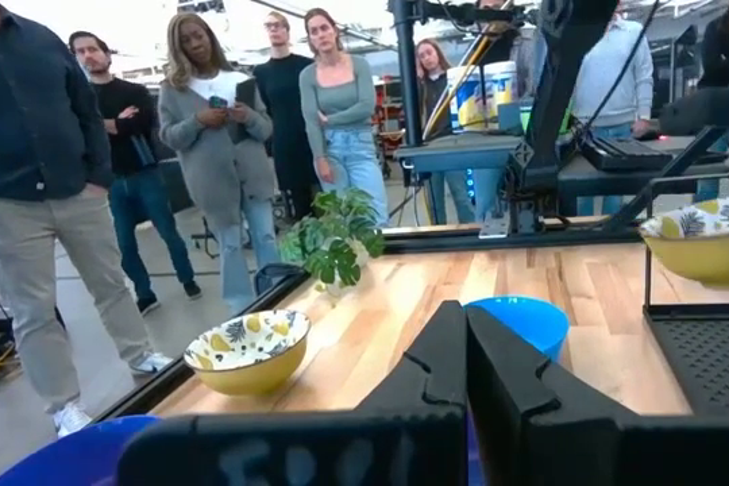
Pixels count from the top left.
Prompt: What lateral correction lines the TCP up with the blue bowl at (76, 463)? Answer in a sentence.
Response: In the left-right direction, the blue bowl at (76, 463) is displaced from the claw by 0.276 m to the left.

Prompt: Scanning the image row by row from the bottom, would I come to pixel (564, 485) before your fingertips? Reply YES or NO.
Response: YES.

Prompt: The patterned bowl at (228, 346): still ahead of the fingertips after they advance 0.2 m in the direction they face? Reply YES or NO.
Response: YES.

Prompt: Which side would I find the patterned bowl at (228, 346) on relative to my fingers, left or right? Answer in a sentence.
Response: With the gripper as reference, the patterned bowl at (228, 346) sits to the left.

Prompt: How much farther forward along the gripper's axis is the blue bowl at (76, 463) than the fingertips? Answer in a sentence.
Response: In the gripper's forward direction, the gap from the tips to the blue bowl at (76, 463) measures 0.153 m.

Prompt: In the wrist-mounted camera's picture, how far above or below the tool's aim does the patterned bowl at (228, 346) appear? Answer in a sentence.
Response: In the end effector frame, the vertical misalignment between the approach axis and the patterned bowl at (228, 346) is 0.198 m down.

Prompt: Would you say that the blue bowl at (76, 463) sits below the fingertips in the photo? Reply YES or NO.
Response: YES.

